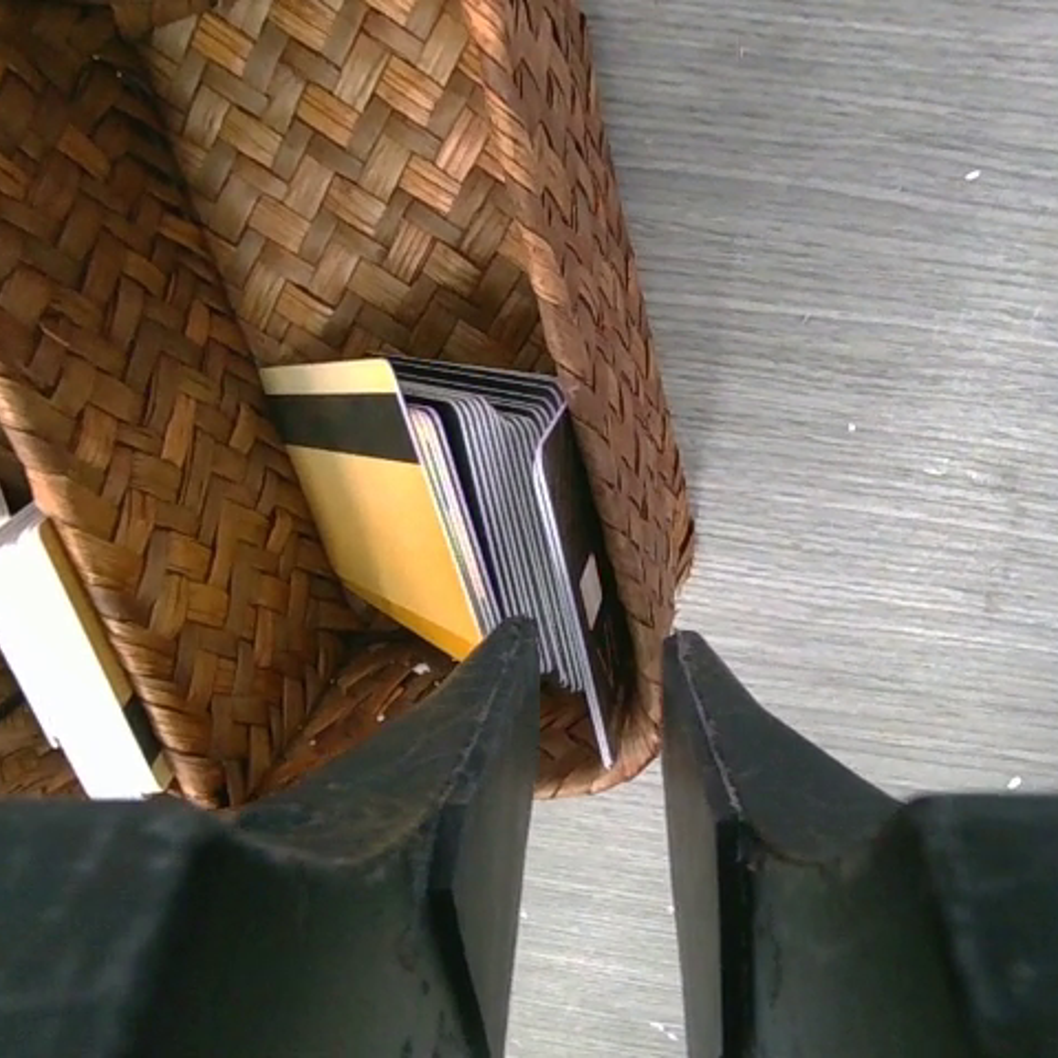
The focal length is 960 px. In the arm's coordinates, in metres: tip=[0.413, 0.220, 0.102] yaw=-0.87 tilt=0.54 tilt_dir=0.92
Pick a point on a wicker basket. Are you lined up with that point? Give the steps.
Wicker basket: at (153, 197)
Going straight down, the gripper lands at: (610, 597)
Offset right in the picture ~ -0.104 m
Offset up in the picture ~ 0.064 m
Picture right, in the arm's axes = (cos(yaw), sin(yaw)) = (cos(-0.87), sin(-0.87)) = (0.645, -0.764)
Picture up, in the arm's axes = (-sin(yaw), cos(yaw)) = (0.764, 0.645)
Move = offset right * picture right + offset up * picture up = -0.104 * (0.645, -0.764) + 0.064 * (0.764, 0.645) = (-0.018, 0.121) m
Goal = tip + move = (0.413, 0.220) + (-0.018, 0.121) = (0.395, 0.341) m
Distance to move = sqrt((-0.018)**2 + 0.121**2) = 0.122 m
Lined up (within 0.02 m)? 0.122 >= 0.02, so no
